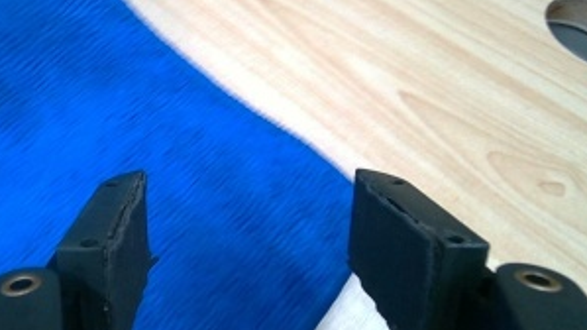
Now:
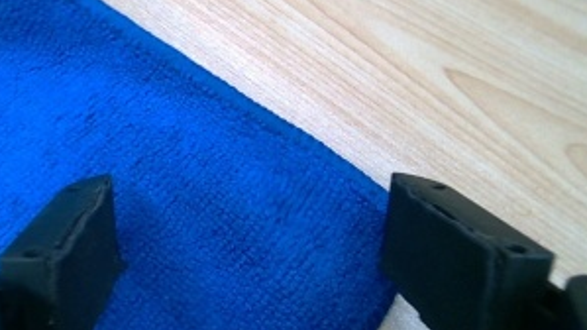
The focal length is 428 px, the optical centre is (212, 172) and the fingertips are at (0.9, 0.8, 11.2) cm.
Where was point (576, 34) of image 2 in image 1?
[501, 72]
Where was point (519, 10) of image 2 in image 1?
[459, 52]
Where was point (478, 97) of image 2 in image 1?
[423, 114]
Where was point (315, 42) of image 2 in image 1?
[300, 66]
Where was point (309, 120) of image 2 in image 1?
[295, 124]
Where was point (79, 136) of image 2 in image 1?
[124, 131]
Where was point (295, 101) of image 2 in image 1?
[284, 109]
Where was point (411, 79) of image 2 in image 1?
[373, 98]
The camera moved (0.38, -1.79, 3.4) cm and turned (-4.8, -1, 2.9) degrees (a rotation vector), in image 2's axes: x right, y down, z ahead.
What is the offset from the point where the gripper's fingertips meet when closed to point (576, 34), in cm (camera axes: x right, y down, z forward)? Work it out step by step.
Match in image 1: (501, 72)
Lens distortion: small
Without the rotation = (501, 72) rotated by (4.8, 1, -2.9) degrees = (513, 16)
Shift in x = 513 − 576 = -63 px
Pixels from centre = 513 − 212 = 301 px
Depth = (focal length × move right − pixels from centre × move ahead) ÷ shift = (428 × 0.38 − 301 × 3.4) ÷ (-63) = (162.64 − 1023.4) ÷ (-63) = -860.76 ÷ (-63) = 13.7 cm
Right of the camera = (x − centre x) × depth ÷ focal length = (576 − 212) × 13.7 ÷ 428 = 11.7 cm
Down from the camera = (y − centre y) × depth ÷ focal length = (34 − 172) × 13.7 ÷ 428 = -4.4 cm
Offset = (right, down, depth) − fingertips = (11.7, -4.4, 13.7) − (0.9, 0.8, 11.2) = (10.8, -5.2, 2.5) cm
Is that point where the fingertips would close? no
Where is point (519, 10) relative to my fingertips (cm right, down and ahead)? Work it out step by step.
Match in image 1: (459, 52)
Lens distortion: small
Without the rotation = (459, 52) rotated by (4.8, 1, -2.9) degrees = (469, -2)
Shift in x = 469 − 519 = -50 px
Pixels from centre = 469 − 212 = 257 px
Depth = (focal length × move right − pixels from centre × move ahead) ÷ shift = (428 × 0.38 − 257 × 3.4) ÷ (-50) = (162.64 − 873.8) ÷ (-50) = -711.16 ÷ (-50) = 14.2 cm
Right of the camera = (x − centre x) × depth ÷ focal length = (519 − 212) × 14.2 ÷ 428 = 10.2 cm
Down from the camera = (y − centre y) × depth ÷ focal length = (10 − 172) × 14.2 ÷ 428 = -5.4 cm
Offset = (right, down, depth) − fingertips = (10.2, -5.4, 14.2) − (0.9, 0.8, 11.2) = (9.3, -6.2, 3.0) cm
Is that point where the fingertips would close? no
